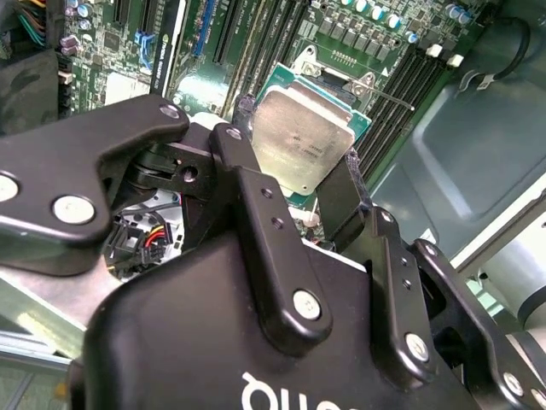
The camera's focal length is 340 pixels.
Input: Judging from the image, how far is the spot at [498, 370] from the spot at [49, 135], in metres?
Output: approx. 0.122 metres
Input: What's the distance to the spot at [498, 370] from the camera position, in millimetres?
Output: approx. 86 millimetres
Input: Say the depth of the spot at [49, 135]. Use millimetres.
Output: approx. 72 millimetres
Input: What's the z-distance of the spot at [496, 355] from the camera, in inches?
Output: approx. 3.6 inches
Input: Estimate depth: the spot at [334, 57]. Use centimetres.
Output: approx. 27.8 centimetres
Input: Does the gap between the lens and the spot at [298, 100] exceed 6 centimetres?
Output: yes
